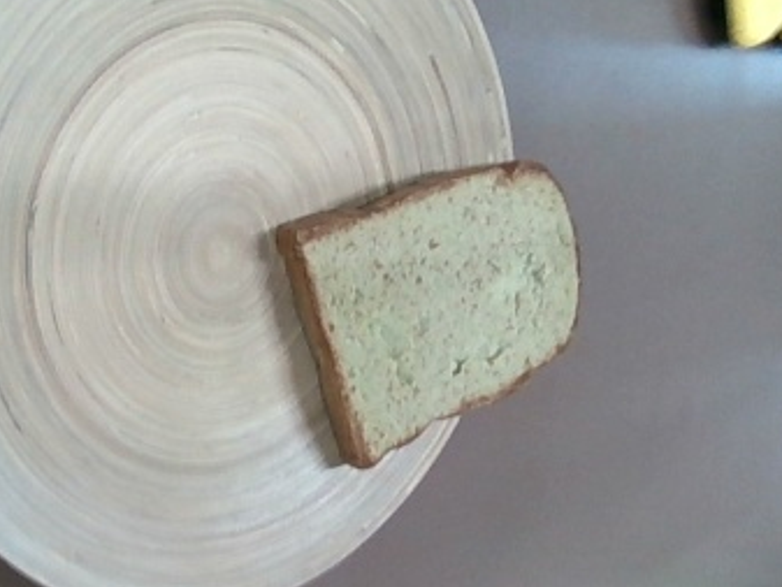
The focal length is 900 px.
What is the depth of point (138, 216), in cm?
34.6
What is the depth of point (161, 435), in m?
0.373
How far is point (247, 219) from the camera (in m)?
0.381
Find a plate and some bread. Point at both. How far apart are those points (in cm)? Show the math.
Plate: pixel (212, 45), depth ≈ 34.5 cm
Bread: pixel (437, 291), depth ≈ 41.2 cm
Offset in the image plane ≈ 13.2 cm
Depth offset = 41.2 - 34.5 = 6.7 cm
Straight-line distance = sqrt(offset in the image plane^2 + depth offset^2) = sqrt(13.2^2 + 6.7^2) = 14.8 cm
